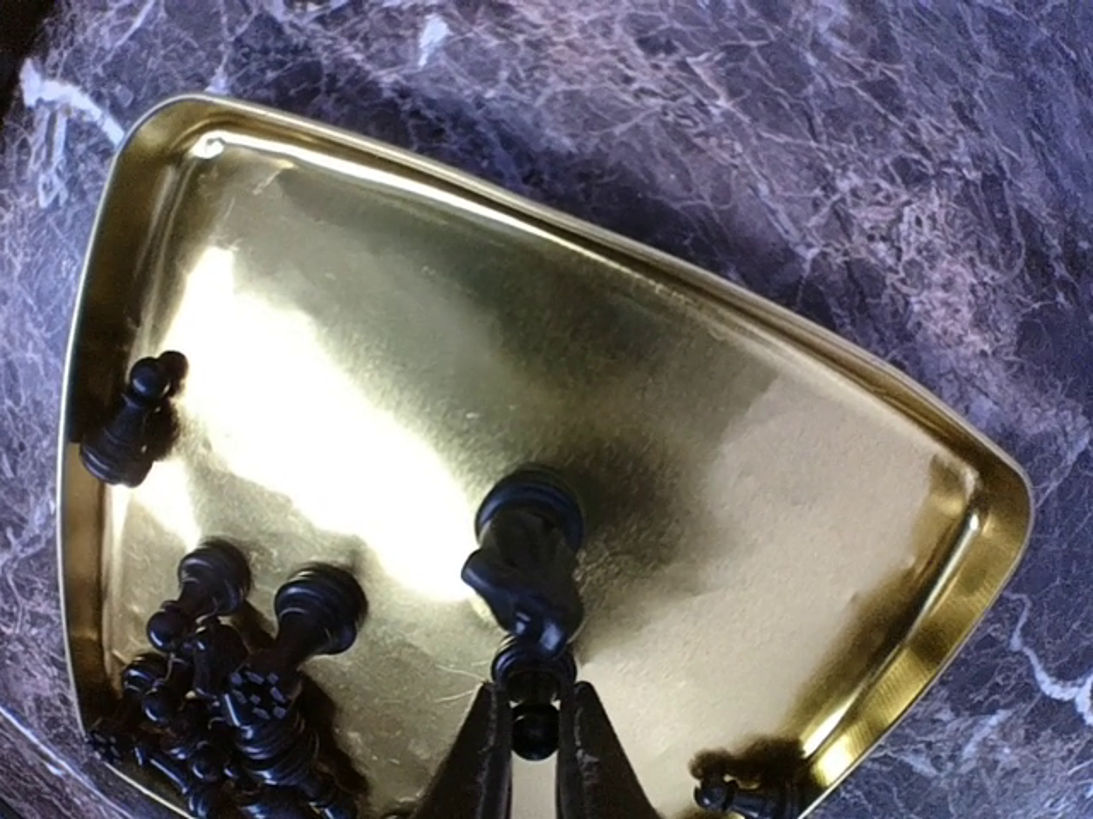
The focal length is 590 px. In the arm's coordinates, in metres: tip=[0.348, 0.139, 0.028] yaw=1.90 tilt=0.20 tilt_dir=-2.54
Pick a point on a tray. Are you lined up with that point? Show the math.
Tray: pixel (400, 331)
Spot straight below the gripper: (537, 662)
Offset right in the image ≈ -0.022 m
Offset up in the image ≈ 0.063 m
Image right, in the arm's axes = (cos(yaw), sin(yaw)) = (cos(1.90), sin(1.90)) = (-0.323, 0.946)
Image up, in the arm's axes = (-sin(yaw), cos(yaw)) = (-0.946, -0.323)
Move = offset right × image right + offset up × image up = -0.022 × (-0.323, 0.946) + 0.063 × (-0.946, -0.323) = (-0.052, -0.041) m
New position = tip + move = (0.348, 0.139) + (-0.052, -0.041) = (0.296, 0.098) m
Length of the move = √((-0.052)² + (-0.041)²) = 0.066 m
Lined up (within 0.02 m)? 0.066 ≥ 0.02, so no
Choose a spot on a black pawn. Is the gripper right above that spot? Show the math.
Black pawn: pixel (214, 575)
Spot straight below the gripper: (537, 662)
Offset right in the image ≈ -0.064 m
Offset up in the image ≈ 0.017 m
Image right, in the arm's axes = (cos(yaw), sin(yaw)) = (cos(1.90), sin(1.90)) = (-0.323, 0.946)
Image up, in the arm's axes = (-sin(yaw), cos(yaw)) = (-0.946, -0.323)
Move = offset right × image right + offset up × image up = -0.064 × (-0.323, 0.946) + 0.017 × (-0.946, -0.323) = (0.005, -0.066) m
New position = tip + move = (0.348, 0.139) + (0.005, -0.066) = (0.353, 0.073) m
Length of the move = √(0.005² + (-0.066)²) = 0.066 m
Lined up (within 0.02 m)? 0.066 ≥ 0.02, so no
